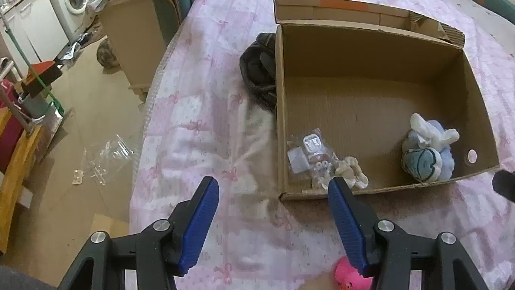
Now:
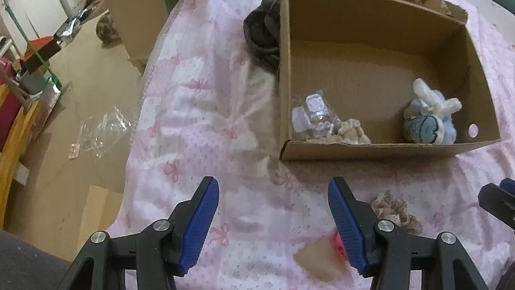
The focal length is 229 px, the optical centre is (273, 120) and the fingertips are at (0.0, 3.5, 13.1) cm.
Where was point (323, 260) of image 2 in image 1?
out of view
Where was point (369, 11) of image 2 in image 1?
[364, 46]
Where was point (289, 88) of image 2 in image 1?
[284, 131]
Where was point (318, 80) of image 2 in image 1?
[315, 118]
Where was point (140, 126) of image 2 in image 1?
[142, 165]
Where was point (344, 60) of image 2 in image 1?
[341, 96]
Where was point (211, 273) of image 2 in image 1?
out of view
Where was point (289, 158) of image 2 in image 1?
[288, 199]
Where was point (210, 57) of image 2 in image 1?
[207, 98]
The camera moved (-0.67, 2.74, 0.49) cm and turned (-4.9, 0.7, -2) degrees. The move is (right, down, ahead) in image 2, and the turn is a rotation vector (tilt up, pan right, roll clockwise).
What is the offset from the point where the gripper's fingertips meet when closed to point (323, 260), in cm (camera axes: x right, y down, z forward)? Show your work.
In image 1: out of view, so can't triangulate
Estimated depth ~ 18.8 cm
Right of the camera ~ 4.9 cm
Down from the camera ~ 13.6 cm
From the fingertips = (right, down, depth) - fingertips = (4.9, 13.6, 18.8) - (0.0, 3.5, 13.1) = (4.9, 10.1, 5.7) cm
Between the fingers? no
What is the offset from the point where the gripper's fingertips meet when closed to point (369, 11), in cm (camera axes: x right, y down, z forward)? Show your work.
In image 1: (364, 46)
Lens distortion: too large to triangulate
Estimated depth ~ 25.7 cm
Right of the camera ~ 12.6 cm
Down from the camera ~ -14.2 cm
From the fingertips = (right, down, depth) - fingertips = (12.6, -14.2, 25.7) - (0.0, 3.5, 13.1) = (12.6, -17.7, 12.6) cm
Between the fingers? no
